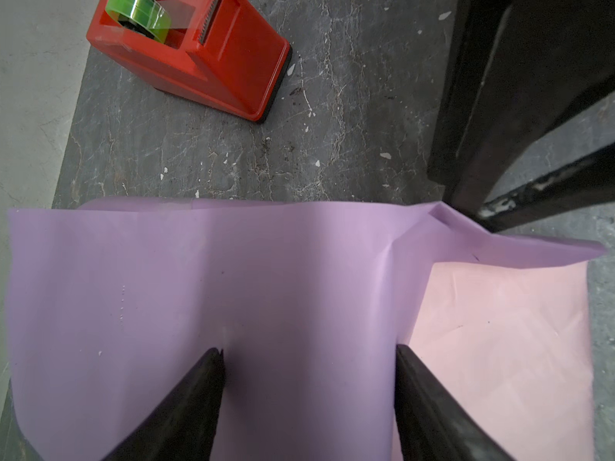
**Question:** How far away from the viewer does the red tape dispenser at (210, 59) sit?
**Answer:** 15.0 cm.

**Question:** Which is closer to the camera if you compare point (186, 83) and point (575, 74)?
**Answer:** Point (575, 74).

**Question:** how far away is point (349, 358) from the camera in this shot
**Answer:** 7.5 cm.

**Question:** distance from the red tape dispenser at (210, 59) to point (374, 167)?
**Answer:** 11.6 cm.

